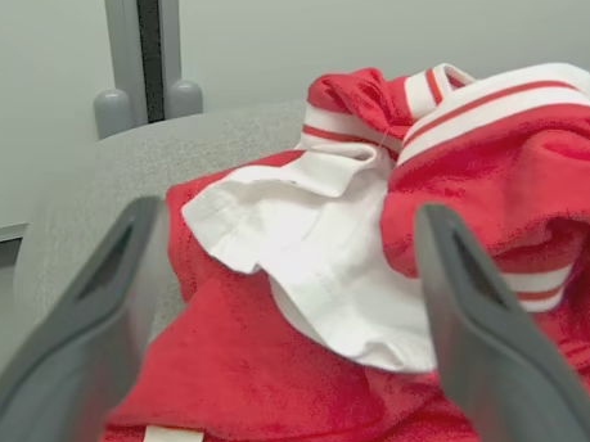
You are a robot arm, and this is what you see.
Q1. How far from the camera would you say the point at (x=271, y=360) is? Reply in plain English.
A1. Somewhere near 225 mm.

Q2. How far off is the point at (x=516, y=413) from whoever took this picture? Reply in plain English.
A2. It's 70 mm away.

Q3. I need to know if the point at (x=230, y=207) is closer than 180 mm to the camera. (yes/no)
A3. no

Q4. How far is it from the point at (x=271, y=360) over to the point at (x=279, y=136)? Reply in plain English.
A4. Estimated: 212 mm.

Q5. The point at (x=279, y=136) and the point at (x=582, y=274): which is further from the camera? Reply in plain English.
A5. It would be the point at (x=279, y=136).

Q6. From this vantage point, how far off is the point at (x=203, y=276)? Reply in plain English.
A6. 247 mm or so.

